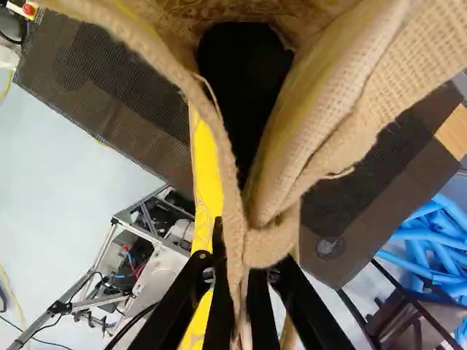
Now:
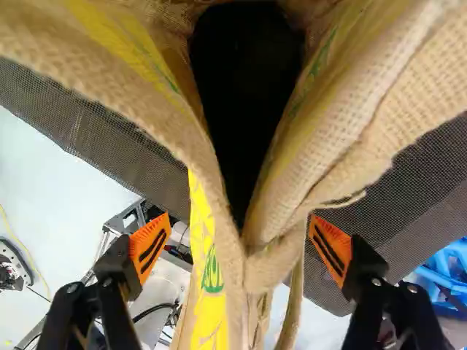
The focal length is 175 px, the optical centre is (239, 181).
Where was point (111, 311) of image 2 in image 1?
on the gripper
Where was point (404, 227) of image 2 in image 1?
[377, 197]
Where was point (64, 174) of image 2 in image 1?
[56, 184]
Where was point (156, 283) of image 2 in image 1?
[162, 274]
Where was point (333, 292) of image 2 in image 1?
[327, 263]
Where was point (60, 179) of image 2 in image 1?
[51, 190]
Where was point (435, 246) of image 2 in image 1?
[403, 213]
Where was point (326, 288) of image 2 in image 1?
[321, 259]
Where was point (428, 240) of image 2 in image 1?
[397, 207]
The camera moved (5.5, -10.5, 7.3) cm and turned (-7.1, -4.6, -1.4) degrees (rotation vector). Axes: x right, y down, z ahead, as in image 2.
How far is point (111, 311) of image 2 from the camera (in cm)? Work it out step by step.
Same point in image 1: it moves with the camera, so can't triangulate
Estimated depth ≈ 8.9 cm
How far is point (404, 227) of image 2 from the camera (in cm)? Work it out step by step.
Same point in image 1: (377, 197)
Lens distortion: small
Without the rotation = (377, 197) rotated by (7.1, 4.6, 1.4) degrees = (400, 179)
Shift in y = 179 − 227 = -48 px
Pixels from centre = 179 − 181 = -2 px
Depth = (focal length × move down − pixels from centre × move ahead) / shift = (175 × (-10.5) − (-2) × 7.3) / (-48) = (-1837.5 − (-14.6)) / (-48) = -1822.9 / (-48) = 38.0 cm
